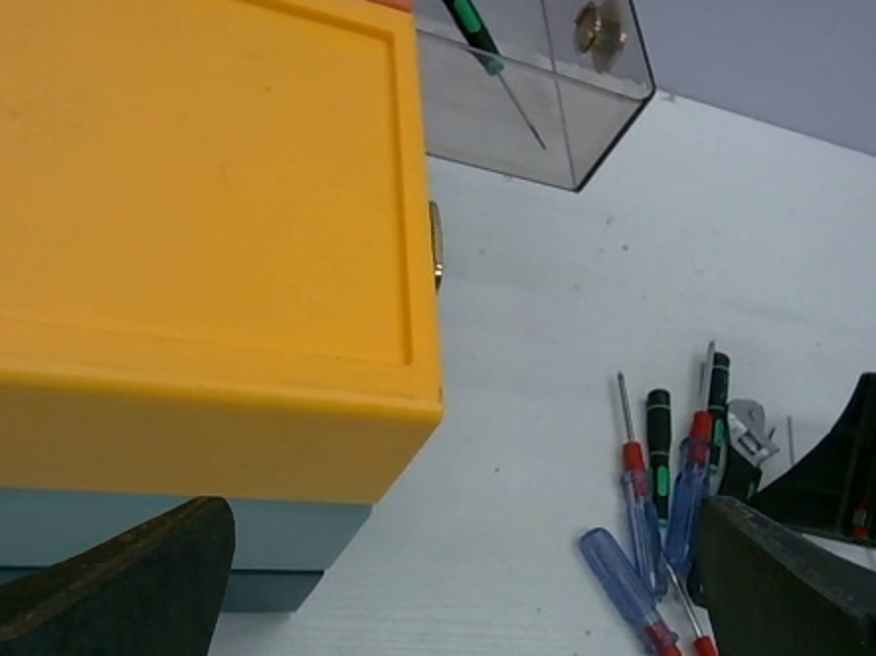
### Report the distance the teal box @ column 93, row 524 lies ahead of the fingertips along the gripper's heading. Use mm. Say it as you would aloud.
fifty-four millimetres

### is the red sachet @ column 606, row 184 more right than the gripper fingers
not visible

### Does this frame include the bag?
no

